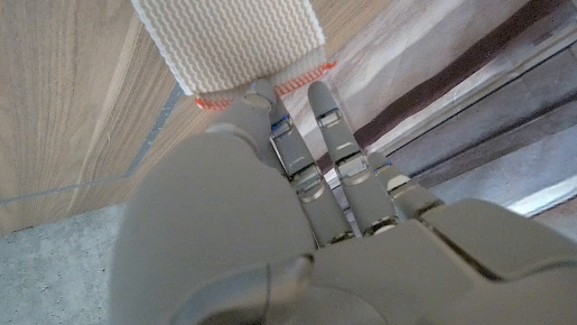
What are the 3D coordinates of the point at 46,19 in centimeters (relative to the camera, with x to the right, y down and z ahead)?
(-19.6, -10.6, 21.7)

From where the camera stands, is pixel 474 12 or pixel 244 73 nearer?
pixel 244 73

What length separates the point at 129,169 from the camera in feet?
1.86

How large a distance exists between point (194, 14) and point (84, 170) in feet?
1.64

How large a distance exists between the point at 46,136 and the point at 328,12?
414mm

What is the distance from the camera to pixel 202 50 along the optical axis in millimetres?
122

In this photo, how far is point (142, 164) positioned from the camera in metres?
0.57

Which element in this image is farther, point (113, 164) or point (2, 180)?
point (113, 164)

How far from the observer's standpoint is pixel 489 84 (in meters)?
0.33

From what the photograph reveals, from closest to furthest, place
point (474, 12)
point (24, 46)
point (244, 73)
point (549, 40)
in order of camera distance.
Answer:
point (244, 73) → point (24, 46) → point (549, 40) → point (474, 12)

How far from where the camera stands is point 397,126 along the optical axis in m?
0.42

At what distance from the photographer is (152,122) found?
432 mm

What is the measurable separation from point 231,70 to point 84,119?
0.33 meters

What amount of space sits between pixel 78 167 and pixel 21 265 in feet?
1.13

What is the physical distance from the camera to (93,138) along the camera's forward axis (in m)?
0.40

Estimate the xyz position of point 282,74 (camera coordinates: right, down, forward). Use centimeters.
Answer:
(-0.3, -4.2, 13.3)

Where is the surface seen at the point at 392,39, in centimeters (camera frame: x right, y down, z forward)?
(17.5, -18.7, 42.2)

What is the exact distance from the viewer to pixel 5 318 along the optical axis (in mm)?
542

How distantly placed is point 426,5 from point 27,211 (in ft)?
2.68

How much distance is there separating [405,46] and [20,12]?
0.45 meters

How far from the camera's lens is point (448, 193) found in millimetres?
367

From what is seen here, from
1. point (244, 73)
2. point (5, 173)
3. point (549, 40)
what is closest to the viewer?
point (244, 73)
